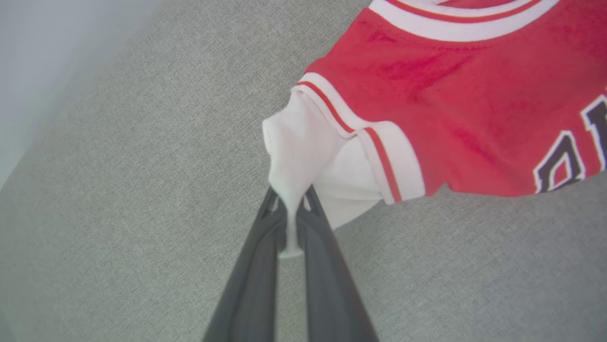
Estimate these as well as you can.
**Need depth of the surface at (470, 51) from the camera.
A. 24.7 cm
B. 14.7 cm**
B

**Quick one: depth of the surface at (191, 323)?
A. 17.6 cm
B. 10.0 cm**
A

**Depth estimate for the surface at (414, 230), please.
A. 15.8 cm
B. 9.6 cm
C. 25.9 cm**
A

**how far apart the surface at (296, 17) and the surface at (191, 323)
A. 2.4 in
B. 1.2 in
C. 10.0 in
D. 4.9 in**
C

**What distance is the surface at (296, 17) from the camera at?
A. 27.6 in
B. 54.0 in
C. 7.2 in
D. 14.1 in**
C

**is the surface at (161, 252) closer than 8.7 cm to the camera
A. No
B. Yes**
A

